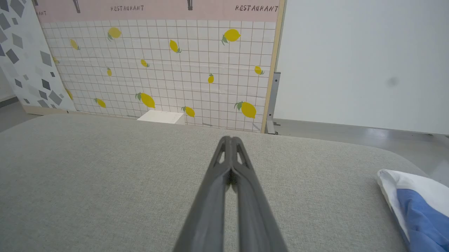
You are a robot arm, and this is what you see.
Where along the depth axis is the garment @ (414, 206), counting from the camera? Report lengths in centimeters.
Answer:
21.0 centimeters
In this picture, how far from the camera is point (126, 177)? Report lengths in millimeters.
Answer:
292 millimeters
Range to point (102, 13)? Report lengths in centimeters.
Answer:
83.5 centimeters
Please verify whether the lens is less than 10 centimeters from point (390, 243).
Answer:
no
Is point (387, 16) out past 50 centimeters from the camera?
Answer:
yes
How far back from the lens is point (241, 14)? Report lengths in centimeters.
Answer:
74.2 centimeters
